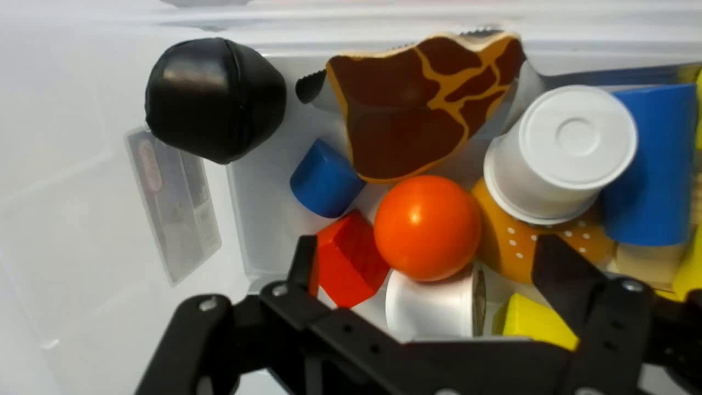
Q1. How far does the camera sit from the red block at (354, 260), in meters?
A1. 0.21m

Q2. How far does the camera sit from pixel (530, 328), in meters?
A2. 0.20m

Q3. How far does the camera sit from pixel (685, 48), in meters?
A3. 0.16m

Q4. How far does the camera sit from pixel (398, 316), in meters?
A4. 0.21m

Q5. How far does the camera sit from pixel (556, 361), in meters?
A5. 0.09m

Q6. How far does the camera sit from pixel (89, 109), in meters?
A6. 0.26m

